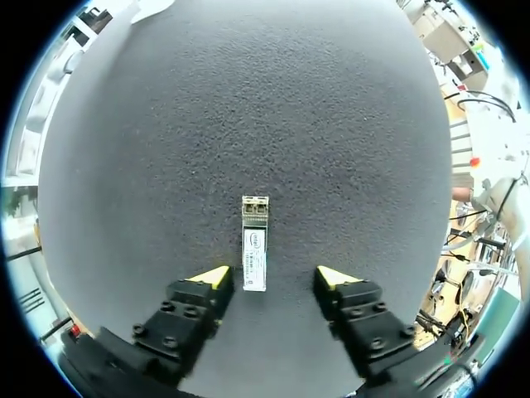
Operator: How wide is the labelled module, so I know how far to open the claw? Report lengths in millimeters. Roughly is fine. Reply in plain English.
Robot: Best guess: 13 millimetres.
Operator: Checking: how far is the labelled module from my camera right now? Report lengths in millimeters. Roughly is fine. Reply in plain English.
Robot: 90 millimetres, roughly.
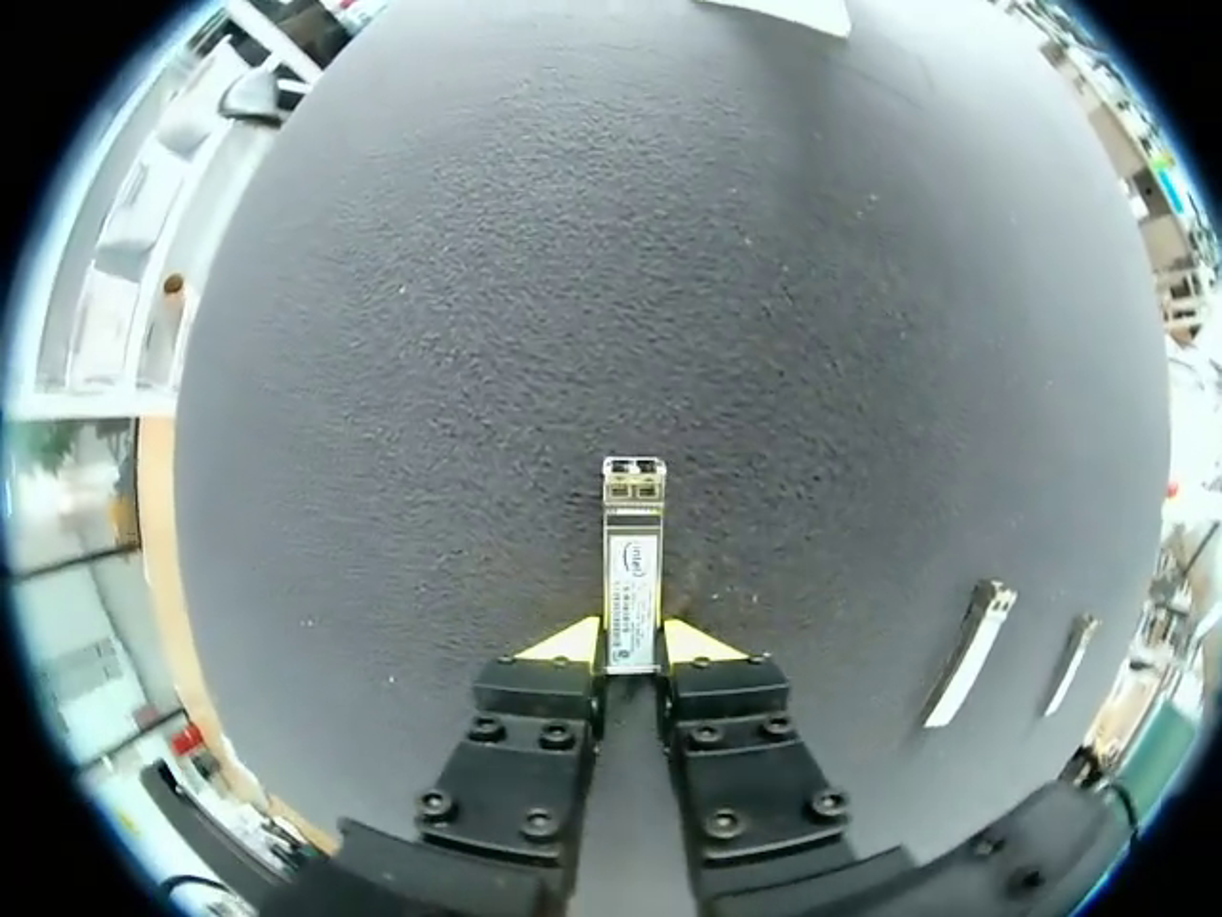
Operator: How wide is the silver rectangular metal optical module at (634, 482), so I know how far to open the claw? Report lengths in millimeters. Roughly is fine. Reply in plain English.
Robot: Best guess: 14 millimetres.
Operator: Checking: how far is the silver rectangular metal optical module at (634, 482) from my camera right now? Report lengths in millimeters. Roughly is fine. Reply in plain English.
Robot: 95 millimetres, roughly.
